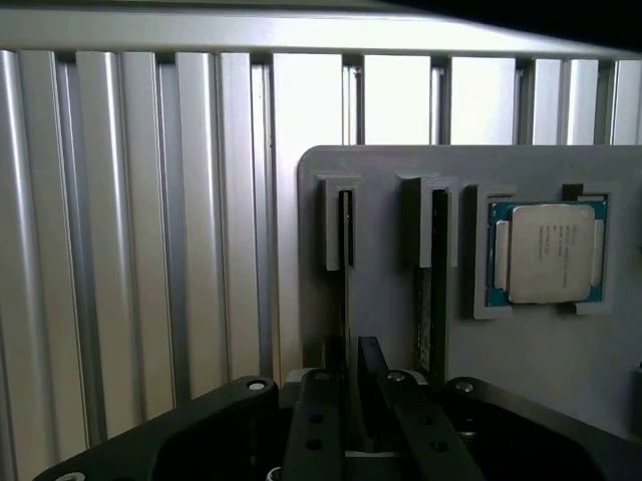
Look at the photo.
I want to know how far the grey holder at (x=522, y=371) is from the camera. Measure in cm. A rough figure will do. approximately 19 centimetres
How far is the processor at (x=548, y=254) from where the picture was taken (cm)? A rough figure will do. approximately 17 centimetres
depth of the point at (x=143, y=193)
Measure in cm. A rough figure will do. approximately 17 centimetres
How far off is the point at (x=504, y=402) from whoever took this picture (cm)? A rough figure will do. approximately 9 centimetres
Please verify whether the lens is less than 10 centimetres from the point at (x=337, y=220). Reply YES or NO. NO
